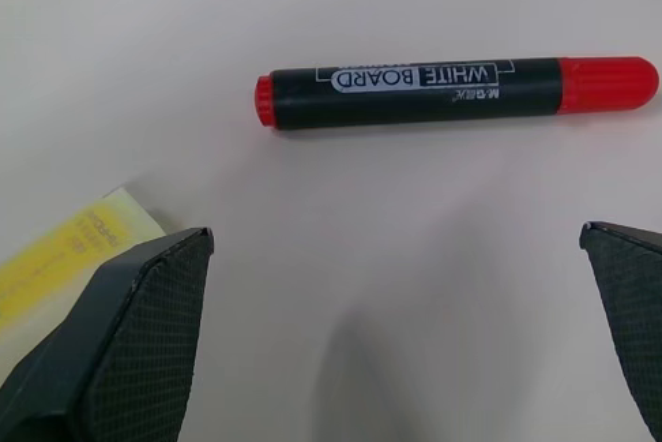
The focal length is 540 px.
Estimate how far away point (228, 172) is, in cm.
16.2
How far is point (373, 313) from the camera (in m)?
0.130
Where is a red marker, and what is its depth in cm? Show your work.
Position in the image: (296, 98)
Opposite edges: (255, 101), (658, 81)
Size in the image = sqrt((658 - 255)**2 + (101 - 81)**2) = 403 px
True size ~ 12.3 cm
Distance = focal length * true size / size in the image = 540 * 12.3 / 403 = 16.5 cm
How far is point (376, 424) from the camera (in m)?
0.115
